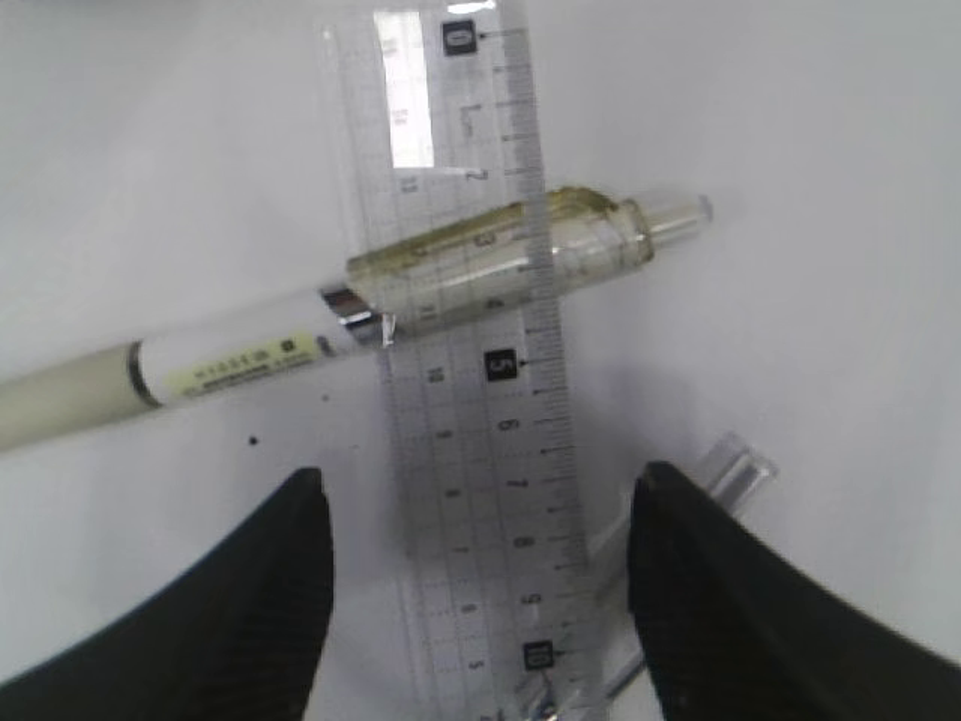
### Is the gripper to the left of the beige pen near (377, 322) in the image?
no

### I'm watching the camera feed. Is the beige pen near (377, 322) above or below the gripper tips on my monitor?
above

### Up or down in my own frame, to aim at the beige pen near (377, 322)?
up

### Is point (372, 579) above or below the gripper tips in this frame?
below

